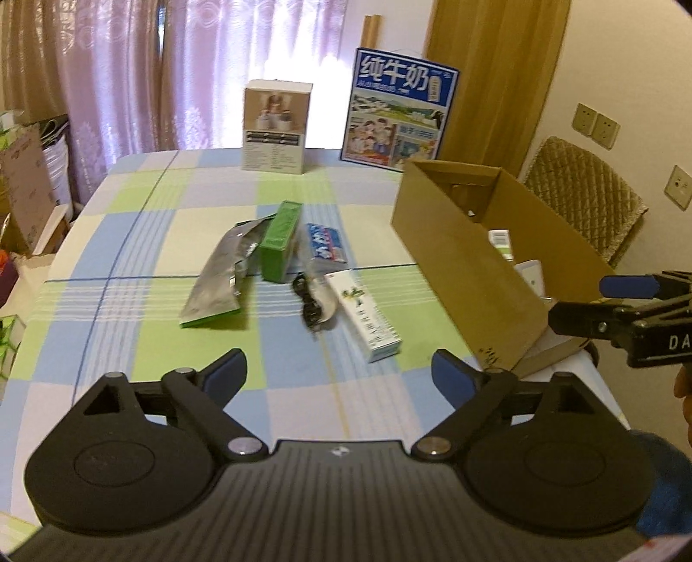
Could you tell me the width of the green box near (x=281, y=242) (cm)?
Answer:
3.8cm
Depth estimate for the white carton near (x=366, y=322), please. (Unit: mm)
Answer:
358mm
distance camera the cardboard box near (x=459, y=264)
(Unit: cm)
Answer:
38.4cm
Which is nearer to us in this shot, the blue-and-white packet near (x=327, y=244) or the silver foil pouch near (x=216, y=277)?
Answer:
The silver foil pouch
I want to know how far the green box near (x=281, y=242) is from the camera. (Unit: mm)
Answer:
395mm
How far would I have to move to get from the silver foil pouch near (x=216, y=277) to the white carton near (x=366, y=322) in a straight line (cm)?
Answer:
17.6cm
